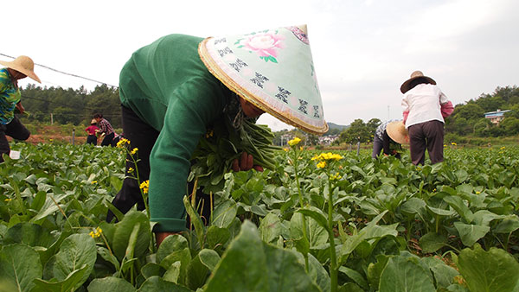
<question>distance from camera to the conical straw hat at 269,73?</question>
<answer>103.9 cm</answer>
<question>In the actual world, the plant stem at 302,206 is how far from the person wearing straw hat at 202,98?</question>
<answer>51.1 cm</answer>
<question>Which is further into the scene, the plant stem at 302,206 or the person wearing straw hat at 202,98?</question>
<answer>the person wearing straw hat</answer>
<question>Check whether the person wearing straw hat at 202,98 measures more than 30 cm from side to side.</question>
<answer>yes</answer>
